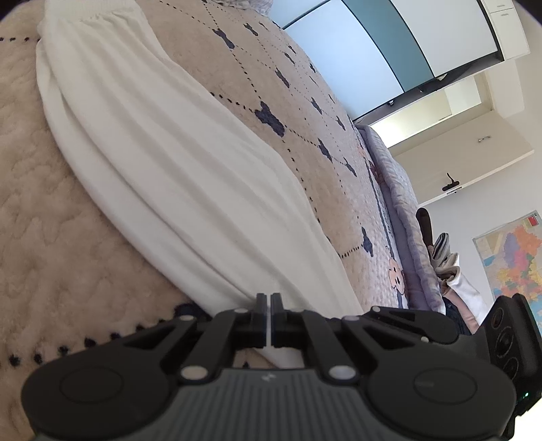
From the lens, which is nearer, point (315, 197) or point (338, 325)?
point (338, 325)

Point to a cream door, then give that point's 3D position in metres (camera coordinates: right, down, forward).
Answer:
(467, 163), at (1.919, -0.729, 1.799)

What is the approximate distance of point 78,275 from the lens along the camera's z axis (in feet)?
0.30

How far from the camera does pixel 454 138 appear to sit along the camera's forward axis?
201.5 cm

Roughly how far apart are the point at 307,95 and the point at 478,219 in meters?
2.00

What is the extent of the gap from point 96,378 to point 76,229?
0.264 ft

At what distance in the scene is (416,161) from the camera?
7.543 ft

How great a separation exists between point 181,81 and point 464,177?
8.220ft

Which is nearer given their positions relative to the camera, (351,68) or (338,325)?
(338,325)

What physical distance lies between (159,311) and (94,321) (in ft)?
0.12

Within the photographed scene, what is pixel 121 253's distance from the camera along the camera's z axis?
116mm

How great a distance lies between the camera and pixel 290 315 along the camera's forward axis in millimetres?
108

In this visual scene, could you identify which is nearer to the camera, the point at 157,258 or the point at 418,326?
the point at 157,258

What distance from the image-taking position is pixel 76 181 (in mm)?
104

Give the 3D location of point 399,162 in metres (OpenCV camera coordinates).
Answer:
(1.468, -0.855, 2.480)

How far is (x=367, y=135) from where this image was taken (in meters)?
1.30

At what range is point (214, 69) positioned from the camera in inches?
11.05

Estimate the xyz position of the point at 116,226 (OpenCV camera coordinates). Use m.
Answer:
(-0.080, -0.006, 0.116)

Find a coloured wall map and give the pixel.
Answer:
[515,251]
